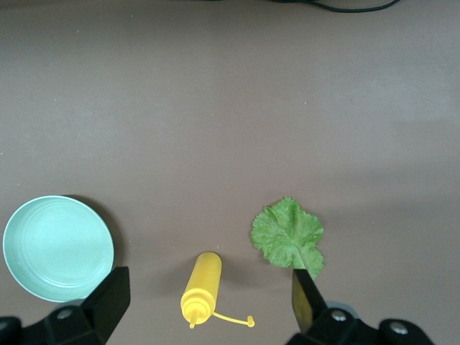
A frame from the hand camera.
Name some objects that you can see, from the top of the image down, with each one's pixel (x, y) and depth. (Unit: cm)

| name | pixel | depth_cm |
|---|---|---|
| green leaf | [287, 236] | 49.1 |
| turquoise plate | [58, 249] | 51.2 |
| yellow squeeze bottle | [198, 300] | 36.4 |

